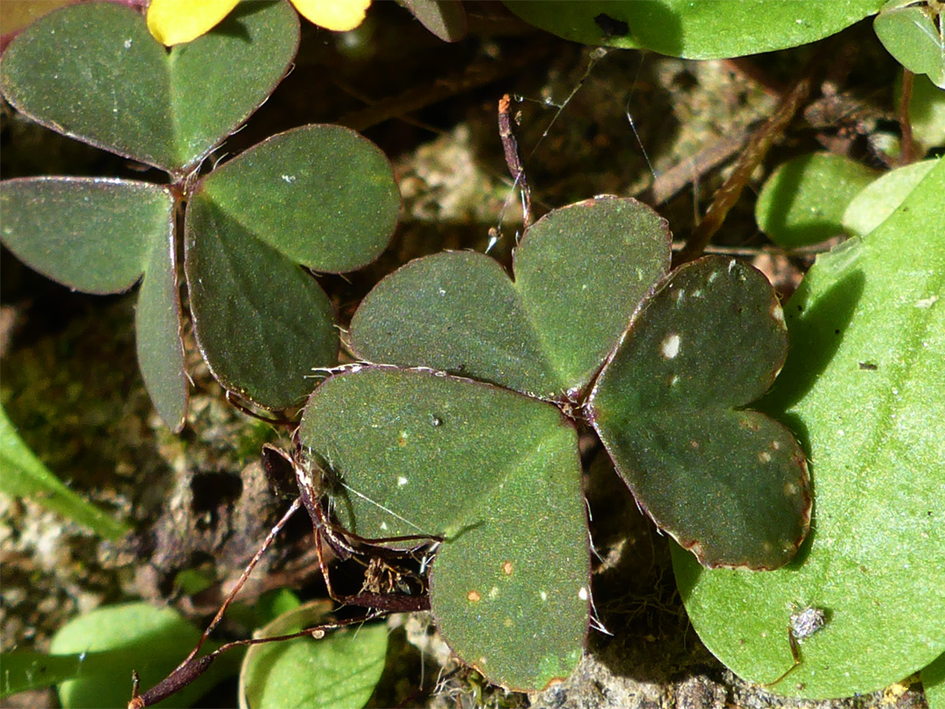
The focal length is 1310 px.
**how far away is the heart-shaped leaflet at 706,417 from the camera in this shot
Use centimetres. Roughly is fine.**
About 4 centimetres

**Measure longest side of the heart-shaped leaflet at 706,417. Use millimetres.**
About 10 millimetres

